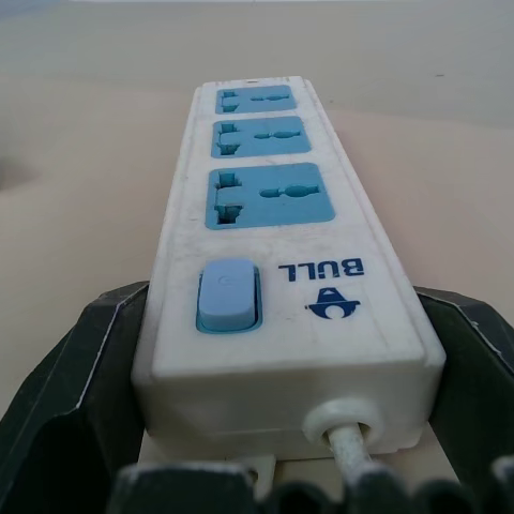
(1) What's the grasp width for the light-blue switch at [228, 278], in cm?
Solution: 1.1 cm
